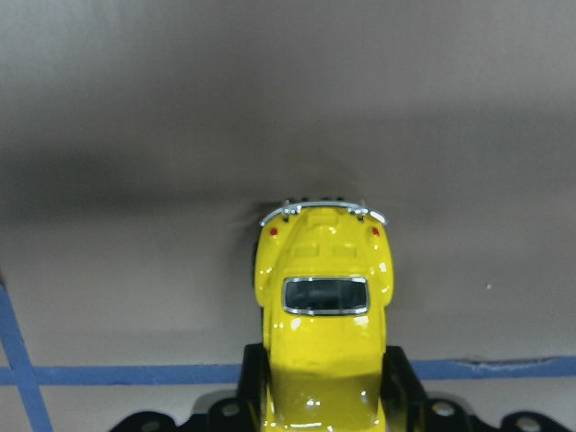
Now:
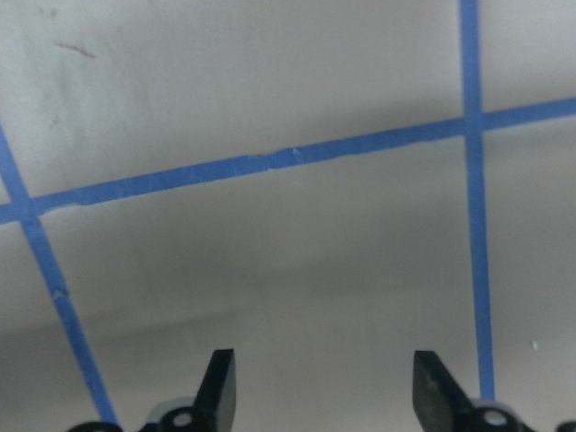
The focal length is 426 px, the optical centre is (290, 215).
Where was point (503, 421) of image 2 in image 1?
on the gripper
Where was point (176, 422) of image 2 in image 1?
on the gripper
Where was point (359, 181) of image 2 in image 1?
out of view
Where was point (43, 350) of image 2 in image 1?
out of view
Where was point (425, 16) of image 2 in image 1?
out of view
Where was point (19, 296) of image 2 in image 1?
out of view
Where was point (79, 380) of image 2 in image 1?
out of view
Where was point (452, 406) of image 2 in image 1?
on the gripper
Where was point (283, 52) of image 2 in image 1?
out of view
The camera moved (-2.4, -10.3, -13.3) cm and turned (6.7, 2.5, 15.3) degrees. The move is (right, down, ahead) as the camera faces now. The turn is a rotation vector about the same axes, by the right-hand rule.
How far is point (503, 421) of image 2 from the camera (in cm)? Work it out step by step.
Same point in image 1: it moves with the camera, so can't triangulate
Estimated depth ≈ 10.6 cm
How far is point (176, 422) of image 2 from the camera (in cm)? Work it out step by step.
Same point in image 1: it moves with the camera, so can't triangulate
Estimated depth ≈ 10.6 cm
